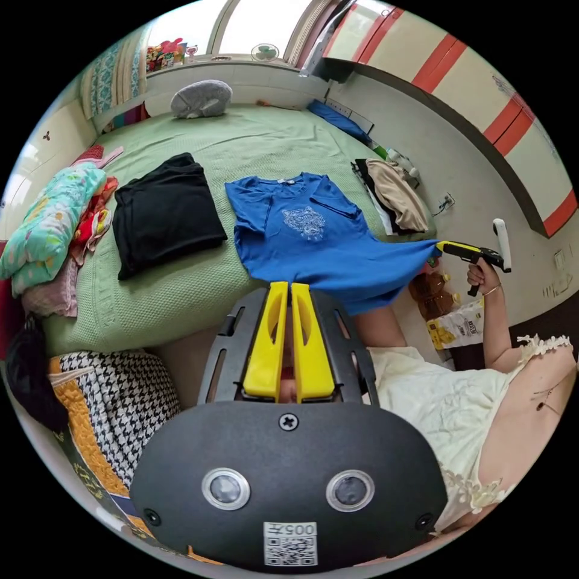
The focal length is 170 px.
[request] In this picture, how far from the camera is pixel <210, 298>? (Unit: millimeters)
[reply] 437 millimeters
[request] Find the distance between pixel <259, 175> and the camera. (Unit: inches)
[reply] 23.5 inches
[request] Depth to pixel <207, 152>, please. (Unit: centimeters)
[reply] 56.9 centimeters
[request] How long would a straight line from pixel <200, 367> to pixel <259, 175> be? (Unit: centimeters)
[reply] 97.0 centimeters
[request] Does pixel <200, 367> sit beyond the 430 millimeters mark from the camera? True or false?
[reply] true
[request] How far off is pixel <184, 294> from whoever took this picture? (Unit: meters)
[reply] 0.402 meters
